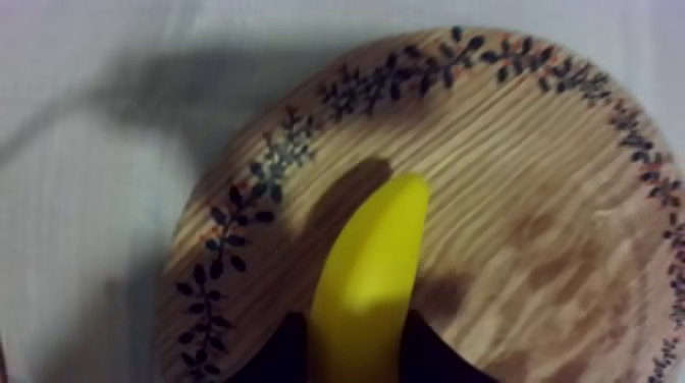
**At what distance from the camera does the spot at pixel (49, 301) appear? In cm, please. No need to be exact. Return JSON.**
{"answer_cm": 18}

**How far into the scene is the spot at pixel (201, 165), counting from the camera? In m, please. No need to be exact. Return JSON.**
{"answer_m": 0.19}

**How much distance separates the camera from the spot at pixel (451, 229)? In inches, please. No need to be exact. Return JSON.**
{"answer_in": 8}

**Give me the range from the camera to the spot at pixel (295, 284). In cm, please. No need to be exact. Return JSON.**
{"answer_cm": 19}

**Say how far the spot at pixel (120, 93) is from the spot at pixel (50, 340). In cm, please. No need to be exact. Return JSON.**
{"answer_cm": 15}

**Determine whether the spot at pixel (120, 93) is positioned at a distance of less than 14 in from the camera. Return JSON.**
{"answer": true}

